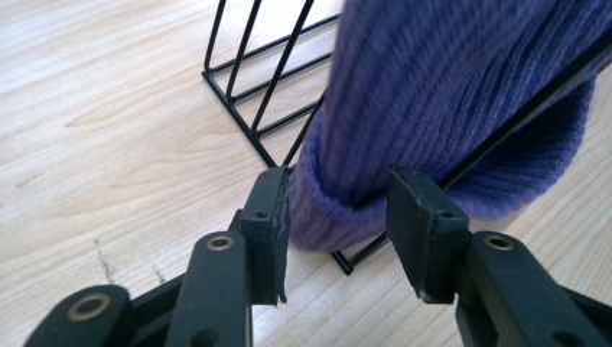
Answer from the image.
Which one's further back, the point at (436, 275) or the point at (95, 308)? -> The point at (436, 275).
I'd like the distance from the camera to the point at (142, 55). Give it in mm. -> 222mm.
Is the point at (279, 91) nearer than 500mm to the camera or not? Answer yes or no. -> Yes.
